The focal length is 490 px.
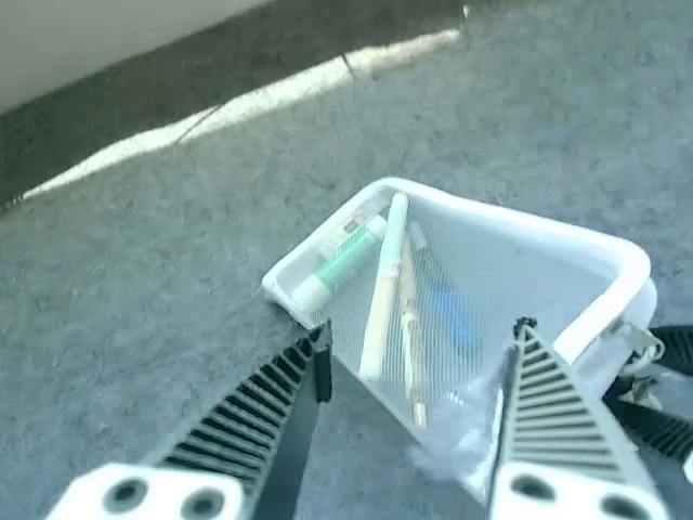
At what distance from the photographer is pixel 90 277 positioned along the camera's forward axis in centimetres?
39.1

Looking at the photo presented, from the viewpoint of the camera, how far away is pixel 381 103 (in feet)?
1.30

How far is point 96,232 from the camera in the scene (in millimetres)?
405

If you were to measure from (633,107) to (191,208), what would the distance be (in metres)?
0.34

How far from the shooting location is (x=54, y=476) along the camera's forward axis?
1.118 ft

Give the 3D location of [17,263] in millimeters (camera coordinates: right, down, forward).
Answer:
(-274, 4, 410)

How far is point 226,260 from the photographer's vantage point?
37.2cm

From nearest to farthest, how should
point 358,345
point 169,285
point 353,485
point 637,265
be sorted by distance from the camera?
point 637,265, point 353,485, point 358,345, point 169,285

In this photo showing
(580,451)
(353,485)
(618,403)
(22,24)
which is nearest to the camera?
(580,451)

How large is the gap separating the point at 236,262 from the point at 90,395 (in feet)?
0.46

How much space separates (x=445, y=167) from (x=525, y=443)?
0.30m

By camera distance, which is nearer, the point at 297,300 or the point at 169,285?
the point at 297,300

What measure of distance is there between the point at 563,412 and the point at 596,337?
10.5 centimetres

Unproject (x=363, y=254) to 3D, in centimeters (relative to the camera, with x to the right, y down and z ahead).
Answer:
(1.3, -0.4, 35.0)

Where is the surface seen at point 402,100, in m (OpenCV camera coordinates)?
(0.046, -0.128, 0.395)

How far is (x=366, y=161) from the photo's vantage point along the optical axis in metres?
0.38

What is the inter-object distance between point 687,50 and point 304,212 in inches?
12.25

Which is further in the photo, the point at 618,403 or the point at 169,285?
the point at 169,285

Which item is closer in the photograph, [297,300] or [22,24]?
[297,300]

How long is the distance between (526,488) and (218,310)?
0.31m

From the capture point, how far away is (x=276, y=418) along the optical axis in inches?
3.81

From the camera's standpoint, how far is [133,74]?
1.514 ft

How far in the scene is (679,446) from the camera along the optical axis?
181mm
